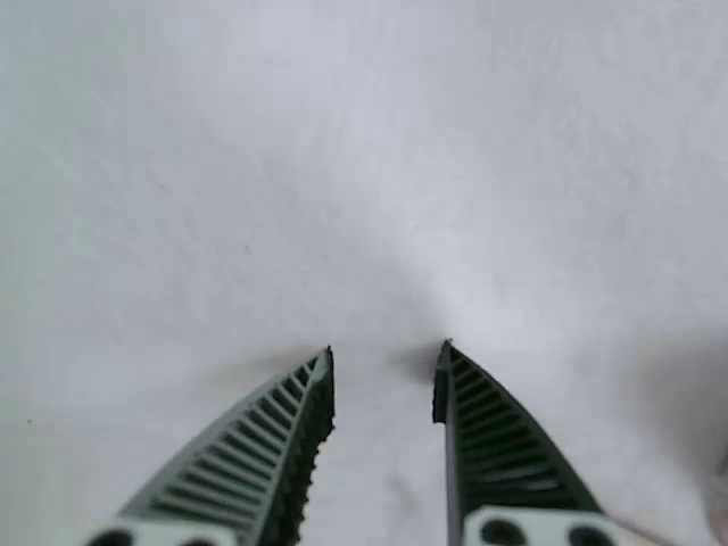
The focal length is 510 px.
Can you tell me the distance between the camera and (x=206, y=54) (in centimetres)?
11.6

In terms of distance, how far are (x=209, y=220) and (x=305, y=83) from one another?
0.039m

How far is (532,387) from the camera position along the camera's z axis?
0.126m

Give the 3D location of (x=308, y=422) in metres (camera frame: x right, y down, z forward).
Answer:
(-0.011, 0.029, 0.100)

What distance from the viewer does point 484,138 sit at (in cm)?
11.7

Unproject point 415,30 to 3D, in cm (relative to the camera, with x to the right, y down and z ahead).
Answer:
(1.1, -5.4, 11.3)

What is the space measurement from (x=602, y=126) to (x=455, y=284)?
0.048 meters

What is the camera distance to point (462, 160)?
0.386 feet

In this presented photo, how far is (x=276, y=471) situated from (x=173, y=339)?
0.182 ft

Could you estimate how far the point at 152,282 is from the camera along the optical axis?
12.5cm

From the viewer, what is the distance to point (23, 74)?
0.386 feet

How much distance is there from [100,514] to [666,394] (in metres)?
0.148

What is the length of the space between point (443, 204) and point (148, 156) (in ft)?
0.228

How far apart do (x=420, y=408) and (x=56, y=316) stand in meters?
0.093

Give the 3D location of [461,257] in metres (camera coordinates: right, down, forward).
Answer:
(0.023, -0.004, 0.121)

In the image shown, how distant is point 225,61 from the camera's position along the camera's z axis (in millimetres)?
116

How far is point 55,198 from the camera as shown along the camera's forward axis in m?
0.123

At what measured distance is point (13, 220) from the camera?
0.406 feet
